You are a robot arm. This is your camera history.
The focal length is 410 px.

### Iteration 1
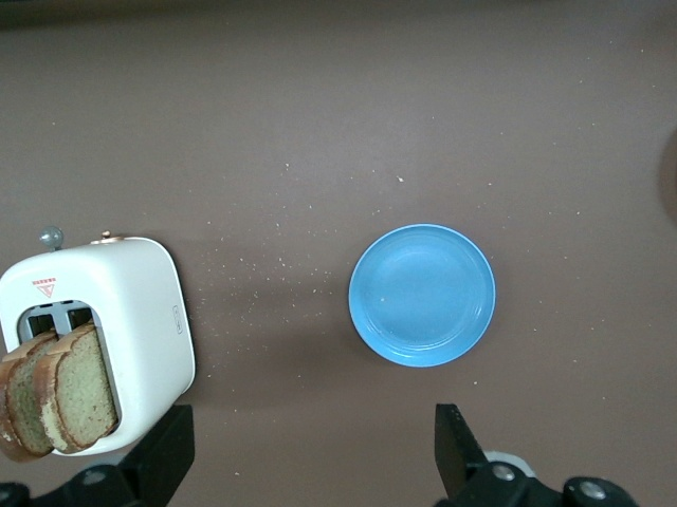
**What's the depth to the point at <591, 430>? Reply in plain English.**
The z-distance from the camera to the point at <591, 430> is 59.9 cm.


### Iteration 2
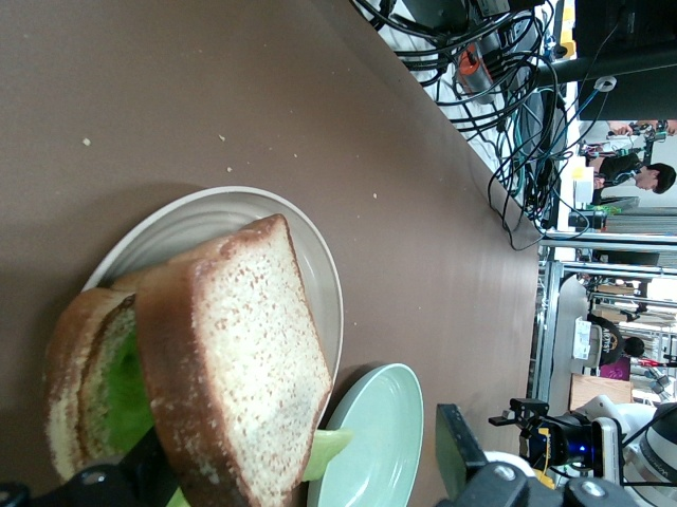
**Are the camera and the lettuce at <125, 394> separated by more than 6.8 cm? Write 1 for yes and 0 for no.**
1

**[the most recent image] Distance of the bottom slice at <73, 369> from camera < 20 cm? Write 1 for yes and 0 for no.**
1

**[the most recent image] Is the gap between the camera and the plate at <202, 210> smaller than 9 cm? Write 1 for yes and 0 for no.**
0

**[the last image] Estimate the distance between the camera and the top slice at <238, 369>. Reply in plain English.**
From the look of it, the top slice at <238, 369> is 14.0 cm from the camera.

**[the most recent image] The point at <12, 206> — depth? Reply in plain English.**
Looking through the camera, the point at <12, 206> is about 16.5 cm away.

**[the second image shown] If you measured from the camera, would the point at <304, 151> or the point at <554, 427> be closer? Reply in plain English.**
Of the point at <304, 151> and the point at <554, 427>, the camera is closer to the point at <304, 151>.

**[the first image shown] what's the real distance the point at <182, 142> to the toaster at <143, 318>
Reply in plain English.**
The real-world distance between the point at <182, 142> and the toaster at <143, 318> is approximately 24.4 cm.

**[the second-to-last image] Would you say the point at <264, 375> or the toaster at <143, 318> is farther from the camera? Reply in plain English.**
In terms of distance to the camera, between the point at <264, 375> and the toaster at <143, 318> the larger belongs to the point at <264, 375>.

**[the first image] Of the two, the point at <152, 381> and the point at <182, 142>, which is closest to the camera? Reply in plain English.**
Between the point at <152, 381> and the point at <182, 142>, the lens is nearest to the point at <152, 381>.

